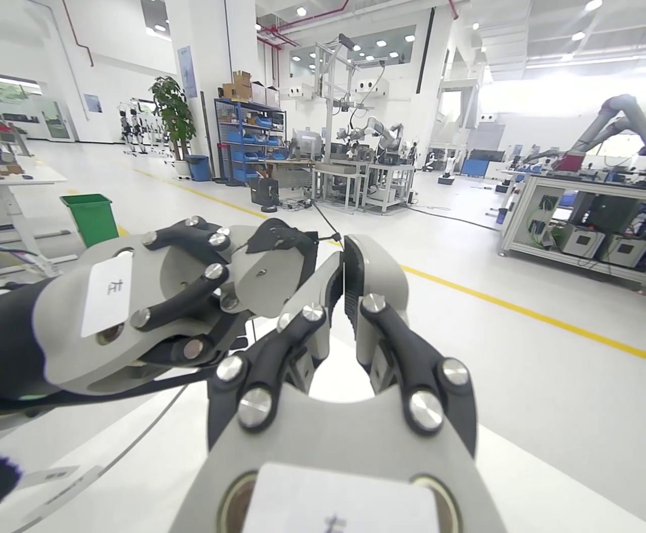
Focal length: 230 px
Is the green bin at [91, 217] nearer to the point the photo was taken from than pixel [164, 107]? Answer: yes
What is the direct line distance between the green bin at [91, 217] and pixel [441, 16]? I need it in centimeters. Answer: My estimate is 702.1 centimeters.
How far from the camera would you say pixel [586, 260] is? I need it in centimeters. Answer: 223.8 centimeters or so.
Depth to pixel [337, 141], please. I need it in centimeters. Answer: Roughly 419.3 centimeters.
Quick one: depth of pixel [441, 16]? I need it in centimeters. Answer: I'd say 486.4 centimeters.
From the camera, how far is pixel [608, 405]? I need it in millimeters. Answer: 1080 millimeters or so.
